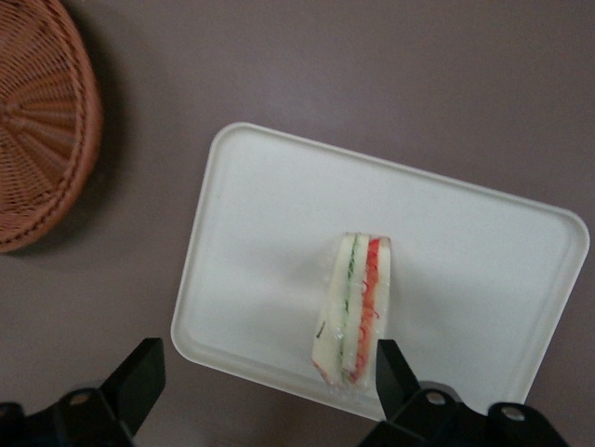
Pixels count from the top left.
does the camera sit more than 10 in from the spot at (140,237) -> Yes.
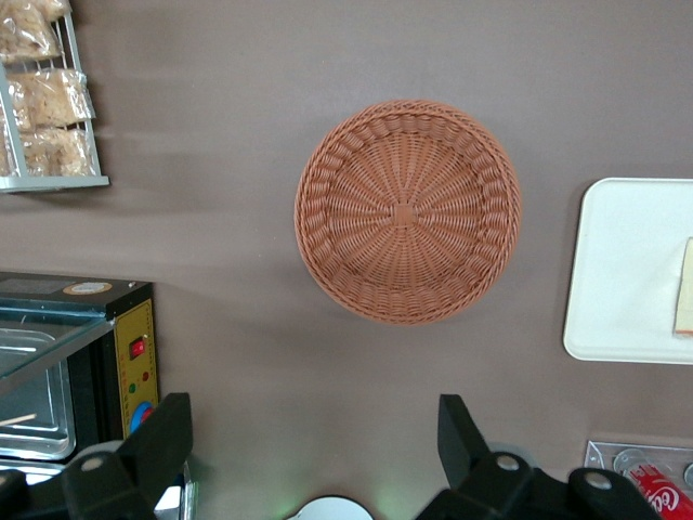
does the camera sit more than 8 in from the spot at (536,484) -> No.
